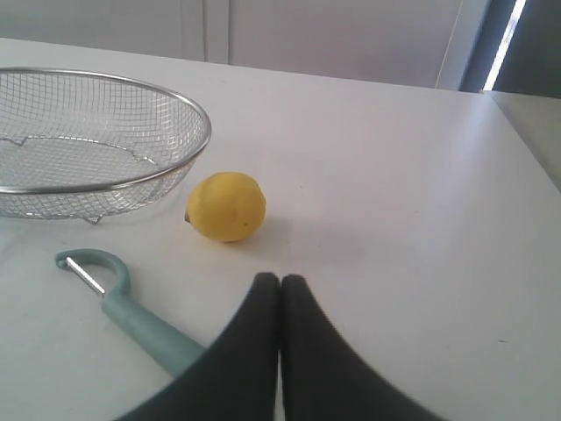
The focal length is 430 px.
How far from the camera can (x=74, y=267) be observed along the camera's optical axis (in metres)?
0.34

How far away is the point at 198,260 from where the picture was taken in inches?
13.87

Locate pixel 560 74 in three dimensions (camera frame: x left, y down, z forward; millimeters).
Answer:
(-591, -248, 917)

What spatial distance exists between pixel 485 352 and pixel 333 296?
10.9cm

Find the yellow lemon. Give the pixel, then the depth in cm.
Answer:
(227, 205), 34.0 cm

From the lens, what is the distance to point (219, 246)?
366mm

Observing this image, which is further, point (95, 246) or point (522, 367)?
point (95, 246)

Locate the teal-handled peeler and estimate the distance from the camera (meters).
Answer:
(131, 316), 0.289 meters

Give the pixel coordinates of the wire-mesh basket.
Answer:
(196, 110)

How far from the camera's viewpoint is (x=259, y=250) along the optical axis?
36.7cm

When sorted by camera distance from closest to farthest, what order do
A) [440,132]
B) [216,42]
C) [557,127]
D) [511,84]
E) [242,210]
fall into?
[242,210] → [440,132] → [557,127] → [511,84] → [216,42]

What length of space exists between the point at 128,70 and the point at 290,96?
25.5cm

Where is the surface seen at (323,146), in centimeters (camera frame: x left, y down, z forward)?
(-5.3, -5.4, 52.0)

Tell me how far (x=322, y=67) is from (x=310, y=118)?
535 mm

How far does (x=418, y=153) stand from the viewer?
524 mm

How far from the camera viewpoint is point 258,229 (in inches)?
15.29

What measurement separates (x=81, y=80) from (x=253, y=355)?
0.47 metres

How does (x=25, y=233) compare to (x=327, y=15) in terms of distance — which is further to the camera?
(x=327, y=15)

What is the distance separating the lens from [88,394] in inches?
10.11

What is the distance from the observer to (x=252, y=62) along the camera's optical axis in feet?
3.59
